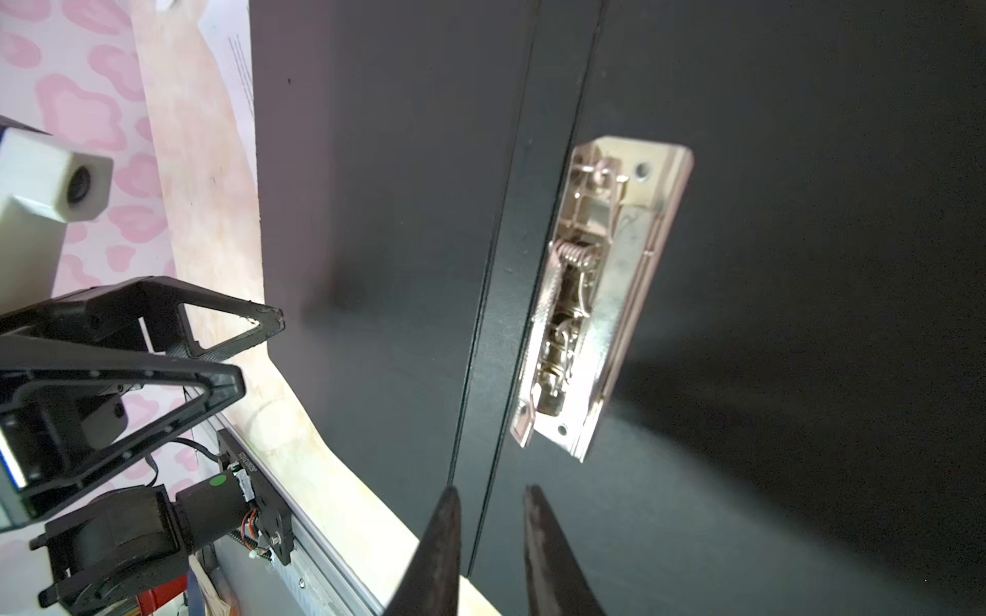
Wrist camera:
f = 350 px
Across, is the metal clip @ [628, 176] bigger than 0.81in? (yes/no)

yes

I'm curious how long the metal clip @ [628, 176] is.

3.8in

